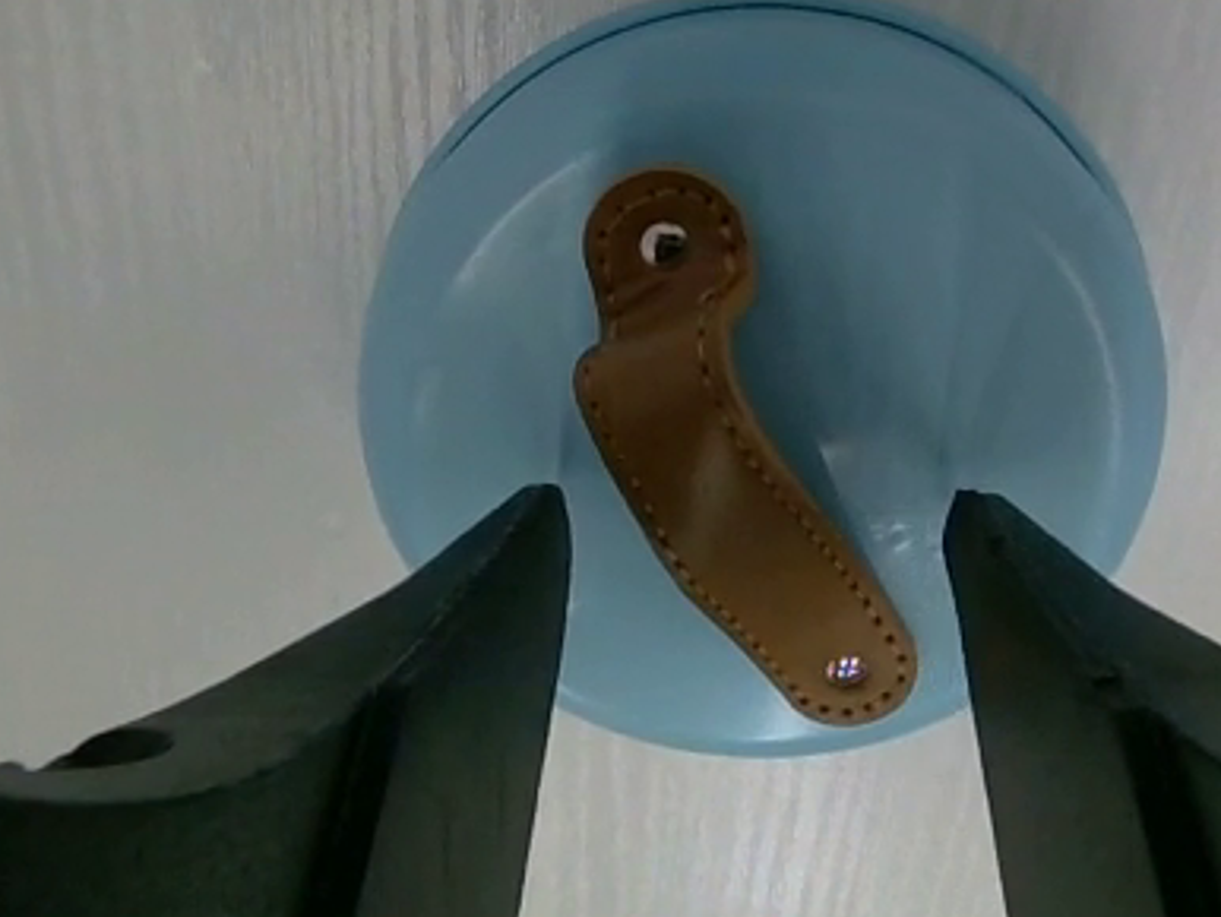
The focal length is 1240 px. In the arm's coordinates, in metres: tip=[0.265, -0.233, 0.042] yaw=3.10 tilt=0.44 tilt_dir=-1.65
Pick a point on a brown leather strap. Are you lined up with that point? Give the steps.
Brown leather strap: pixel (725, 444)
Where the gripper would land: (767, 525)
Offset right in the picture: about -0.004 m
Offset up in the picture: about 0.012 m
Picture right, in the arm's axes = (cos(yaw), sin(yaw)) = (cos(3.10), sin(3.10)) = (-0.999, 0.042)
Picture up, in the arm's axes = (-sin(yaw), cos(yaw)) = (-0.042, -0.999)
Move = offset right * picture right + offset up * picture up = -0.004 * (-0.999, 0.042) + 0.012 * (-0.042, -0.999) = (0.003, -0.012) m
Target = tip + move = (0.265, -0.233) + (0.003, -0.012) = (0.268, -0.245) m
Distance to move = sqrt(0.003^2 + (-0.012)^2) = 0.012 m
Lined up (within 0.02 m)? 0.012 < 0.02, so yes
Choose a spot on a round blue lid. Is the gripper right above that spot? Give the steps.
Round blue lid: pixel (767, 358)
Where the gripper would land: (767, 525)
Offset right in the picture: about 0.000 m
Offset up in the picture: about 0.020 m
Picture right, in the arm's axes = (cos(yaw), sin(yaw)) = (cos(3.10), sin(3.10)) = (-0.999, 0.042)
Picture up, in the arm's axes = (-sin(yaw), cos(yaw)) = (-0.042, -0.999)
Move = offset right * picture right + offset up * picture up = 0.000 * (-0.999, 0.042) + 0.020 * (-0.042, -0.999) = (-0.001, -0.020) m
Target = tip + move = (0.265, -0.233) + (-0.001, -0.020) = (0.264, -0.253) m
Distance to move = sqrt((-0.001)^2 + (-0.020)^2) = 0.02002 m
Lined up (within 0.02 m)? 0.02002 >= 0.02, so no
